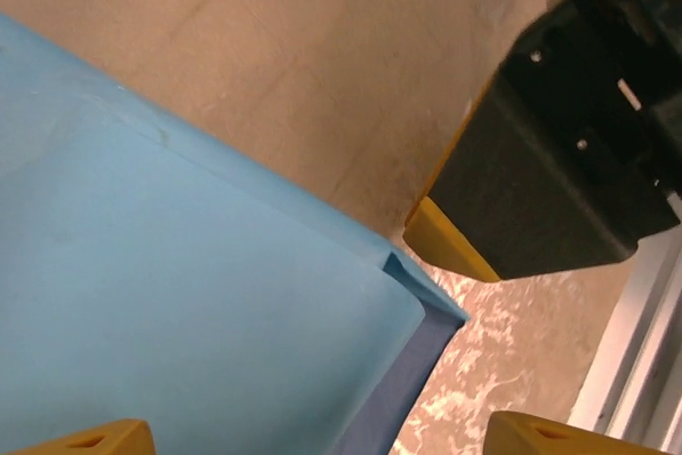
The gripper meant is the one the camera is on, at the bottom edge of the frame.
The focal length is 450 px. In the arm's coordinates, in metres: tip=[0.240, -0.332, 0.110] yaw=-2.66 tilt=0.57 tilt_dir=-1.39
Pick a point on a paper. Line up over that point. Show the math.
Paper: at (158, 297)
Where the gripper would land: (303, 416)
Error right in the image ≈ -0.035 m
Error up in the image ≈ 0.028 m
Image right, in the arm's axes = (cos(yaw), sin(yaw)) = (cos(-2.66), sin(-2.66)) = (-0.886, -0.463)
Image up, in the arm's axes = (-sin(yaw), cos(yaw)) = (0.463, -0.886)
Move = error right * image right + error up * image up = -0.035 * (-0.886, -0.463) + 0.028 * (0.463, -0.886) = (0.044, -0.009) m
Goal = tip + move = (0.240, -0.332) + (0.044, -0.009) = (0.284, -0.341) m
Distance to move = sqrt(0.044^2 + (-0.009)^2) = 0.045 m
Lined up before moving (within 0.02 m)? 0.045 >= 0.02, so no
